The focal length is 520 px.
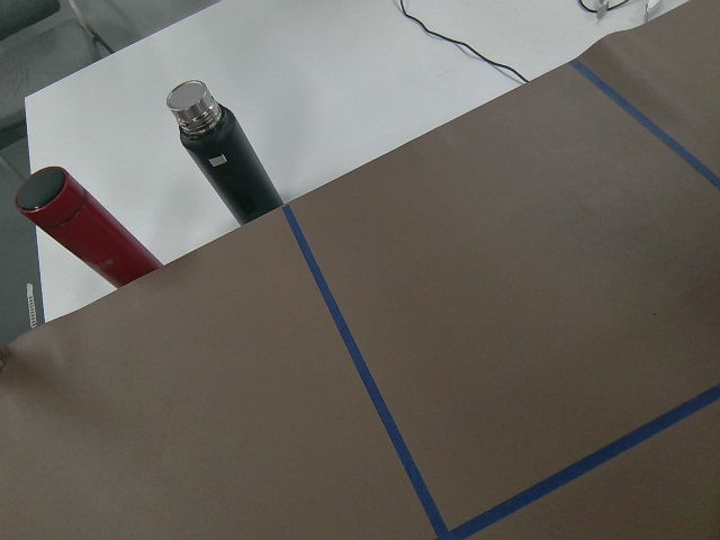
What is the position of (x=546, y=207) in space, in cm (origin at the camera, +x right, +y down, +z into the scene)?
(19.6, -6.9, 55.4)

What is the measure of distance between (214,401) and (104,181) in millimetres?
545

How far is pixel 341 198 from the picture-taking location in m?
0.621

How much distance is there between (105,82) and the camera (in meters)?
1.035

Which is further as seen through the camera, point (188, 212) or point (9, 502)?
point (188, 212)

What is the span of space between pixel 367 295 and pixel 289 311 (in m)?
0.085

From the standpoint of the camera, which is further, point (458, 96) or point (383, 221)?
point (458, 96)

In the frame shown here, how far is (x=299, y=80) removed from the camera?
0.910 metres

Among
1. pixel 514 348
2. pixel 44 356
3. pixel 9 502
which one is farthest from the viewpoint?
pixel 44 356

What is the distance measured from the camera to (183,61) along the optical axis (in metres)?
1.014

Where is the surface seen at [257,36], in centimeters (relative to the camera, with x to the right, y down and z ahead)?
(-19.8, -45.3, 100.2)

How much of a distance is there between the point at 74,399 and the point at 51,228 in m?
0.186

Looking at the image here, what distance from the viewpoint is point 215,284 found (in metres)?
0.599

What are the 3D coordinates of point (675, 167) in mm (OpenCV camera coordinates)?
(328, -111, 544)

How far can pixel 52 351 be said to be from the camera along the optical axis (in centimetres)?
60.1

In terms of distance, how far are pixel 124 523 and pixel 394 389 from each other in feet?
0.915

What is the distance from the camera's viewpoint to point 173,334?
0.577 m

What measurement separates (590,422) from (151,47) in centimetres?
105.1

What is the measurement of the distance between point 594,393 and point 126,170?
79.5 cm

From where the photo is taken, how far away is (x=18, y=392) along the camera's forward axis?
22.93 inches

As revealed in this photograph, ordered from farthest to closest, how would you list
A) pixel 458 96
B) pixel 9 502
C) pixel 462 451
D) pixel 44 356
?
pixel 458 96
pixel 44 356
pixel 9 502
pixel 462 451

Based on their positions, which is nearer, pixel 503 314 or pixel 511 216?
pixel 503 314

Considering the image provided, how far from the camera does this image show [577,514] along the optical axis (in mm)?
409
